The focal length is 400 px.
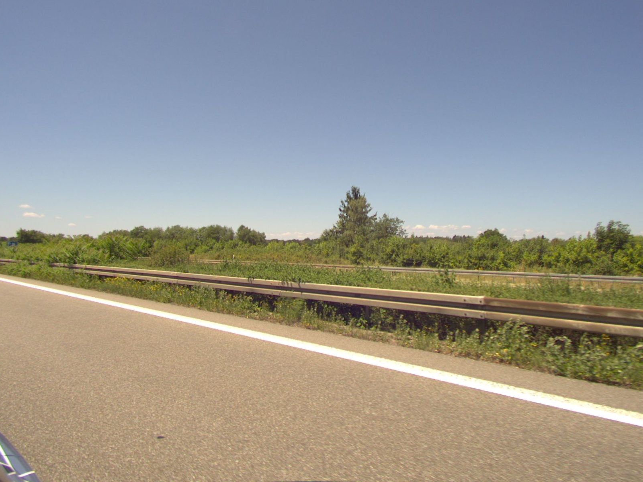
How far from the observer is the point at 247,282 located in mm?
8647

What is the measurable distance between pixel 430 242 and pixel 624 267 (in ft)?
43.3

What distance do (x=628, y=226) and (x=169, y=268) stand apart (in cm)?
3024

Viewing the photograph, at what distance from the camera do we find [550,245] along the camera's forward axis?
3063cm

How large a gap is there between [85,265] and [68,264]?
4.74ft

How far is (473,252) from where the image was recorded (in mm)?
32700

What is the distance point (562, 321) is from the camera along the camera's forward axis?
493cm

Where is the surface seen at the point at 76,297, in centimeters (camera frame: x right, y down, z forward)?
(-708, 158, 1141)

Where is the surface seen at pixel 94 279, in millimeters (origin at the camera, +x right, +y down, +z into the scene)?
(-8026, 1322, 13985)

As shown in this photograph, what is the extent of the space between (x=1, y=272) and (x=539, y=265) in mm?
34520

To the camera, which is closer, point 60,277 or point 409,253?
point 60,277

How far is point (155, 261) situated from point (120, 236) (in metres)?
4.45

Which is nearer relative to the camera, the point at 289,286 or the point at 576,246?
the point at 289,286

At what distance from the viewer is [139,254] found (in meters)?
16.6

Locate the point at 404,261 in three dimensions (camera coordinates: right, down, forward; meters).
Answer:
(7.32, 1.71, 35.44)

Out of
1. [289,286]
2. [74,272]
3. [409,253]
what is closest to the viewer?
[289,286]

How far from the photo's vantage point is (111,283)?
12.7 meters

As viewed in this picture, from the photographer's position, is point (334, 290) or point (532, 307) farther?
point (334, 290)

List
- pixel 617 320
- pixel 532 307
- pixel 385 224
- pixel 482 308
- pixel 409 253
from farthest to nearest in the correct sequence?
pixel 385 224 → pixel 409 253 → pixel 482 308 → pixel 532 307 → pixel 617 320

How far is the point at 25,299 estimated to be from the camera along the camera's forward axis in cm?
1121

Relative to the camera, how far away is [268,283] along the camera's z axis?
323 inches

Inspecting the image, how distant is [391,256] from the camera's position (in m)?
37.6

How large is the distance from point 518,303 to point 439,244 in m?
31.8
